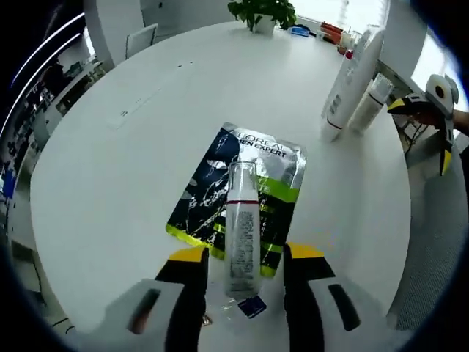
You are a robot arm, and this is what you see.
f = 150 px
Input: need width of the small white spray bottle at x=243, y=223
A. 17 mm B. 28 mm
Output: B. 28 mm
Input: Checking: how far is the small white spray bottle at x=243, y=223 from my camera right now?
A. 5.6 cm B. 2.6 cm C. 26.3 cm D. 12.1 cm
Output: D. 12.1 cm
